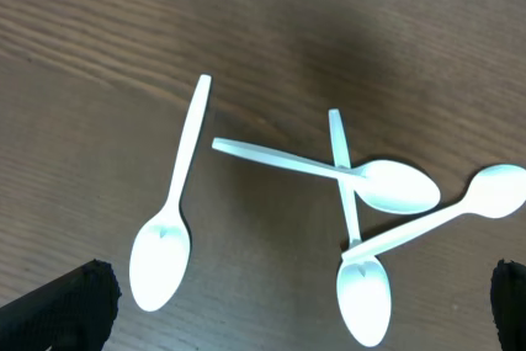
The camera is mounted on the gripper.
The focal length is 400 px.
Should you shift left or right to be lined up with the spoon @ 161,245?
Left
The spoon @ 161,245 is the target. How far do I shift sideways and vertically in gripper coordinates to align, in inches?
Left: 3.6 inches, down: 4.2 inches
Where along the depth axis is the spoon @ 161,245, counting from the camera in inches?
Around 10.4 inches
